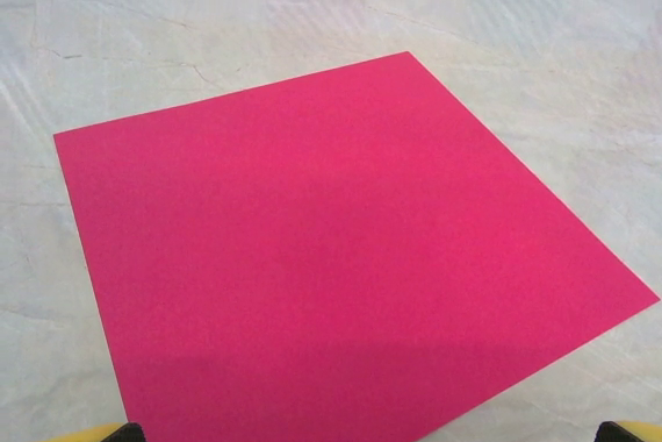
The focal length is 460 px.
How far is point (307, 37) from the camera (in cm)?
26.7
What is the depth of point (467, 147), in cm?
22.1
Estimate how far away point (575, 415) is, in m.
0.15
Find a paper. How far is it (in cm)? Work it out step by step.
Location: (337, 285)
Edges: (111, 350), (582, 222)
Span in pixels = √((582 − 111)² + (350 − 222)²) = 488 px
True span ≈ 19.1 cm
Depth = focal length × true span / span in pixels = 460 × 19.1 / 488 = 18.0 cm
